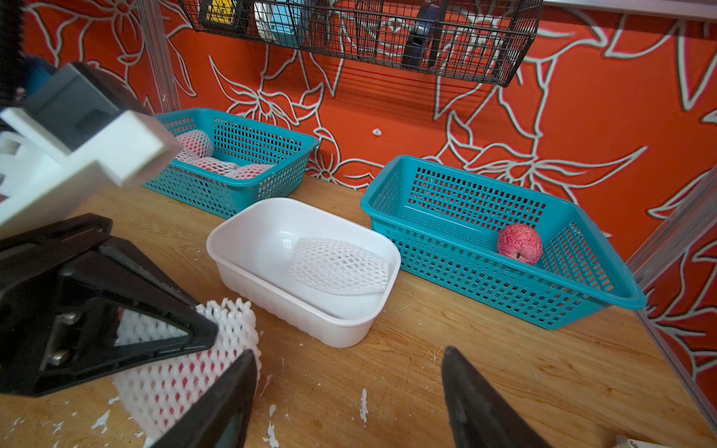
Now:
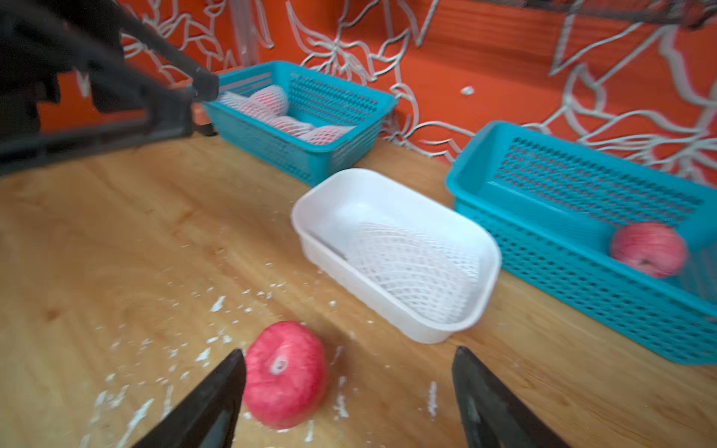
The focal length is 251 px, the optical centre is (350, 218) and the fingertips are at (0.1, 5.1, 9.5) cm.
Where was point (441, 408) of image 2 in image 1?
[371, 412]
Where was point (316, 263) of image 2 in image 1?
[235, 289]
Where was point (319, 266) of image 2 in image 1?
[238, 293]
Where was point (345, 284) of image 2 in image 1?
[266, 305]
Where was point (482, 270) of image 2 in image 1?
[389, 271]
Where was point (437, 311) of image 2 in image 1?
[351, 309]
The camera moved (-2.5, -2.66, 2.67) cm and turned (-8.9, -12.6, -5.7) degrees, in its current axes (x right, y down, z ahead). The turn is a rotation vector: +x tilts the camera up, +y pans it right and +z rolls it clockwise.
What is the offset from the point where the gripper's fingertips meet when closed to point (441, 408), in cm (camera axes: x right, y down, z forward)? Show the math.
In image 1: (371, 412)
Lens distortion: small
With the camera's turn undone = (371, 412) rotated by (8.9, 12.6, 5.7) degrees = (407, 365)
Parallax in y = 365 - 408 = -43 px
Pixels from centre = 365 - 218 = 147 px
Depth = (focal length * move down - pixels from centre * move ahead) / parallax = (251 * (-2.66) - 147 * 2.67) / (-43) = (-667.66 - 392.49) / (-43) = -1060.15 / (-43) = 24.7 cm
Right of the camera: about 8.9 cm
Down from the camera: about 17.5 cm
Offset = (right, down, depth) - fingertips = (8.9, 17.5, 24.7) - (0.1, 5.1, 9.5) = (8.8, 12.4, 15.2) cm
Would the fingertips close on that exact spot? no
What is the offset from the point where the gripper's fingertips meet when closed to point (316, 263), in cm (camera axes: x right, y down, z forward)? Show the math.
In image 1: (235, 289)
Lens distortion: small, but non-square pixels can throw off triangulation
Depth by eye: about 34.0 cm
Right of the camera: about -4.6 cm
Down from the camera: about 5.6 cm
Offset = (right, down, depth) - fingertips = (-4.6, 5.6, 34.0) - (0.1, 5.1, 9.5) = (-4.7, 0.5, 24.5) cm
Would the fingertips close on that exact spot? no
